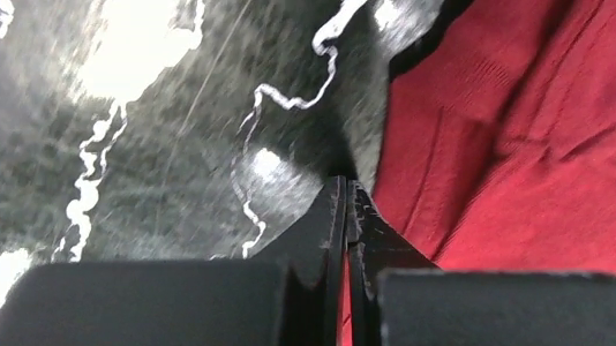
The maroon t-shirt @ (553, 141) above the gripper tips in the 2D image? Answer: yes
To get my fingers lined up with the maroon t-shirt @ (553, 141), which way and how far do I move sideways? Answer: 68 mm right
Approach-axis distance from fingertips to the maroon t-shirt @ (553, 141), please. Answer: ~13 mm
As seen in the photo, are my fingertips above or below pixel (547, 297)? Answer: above
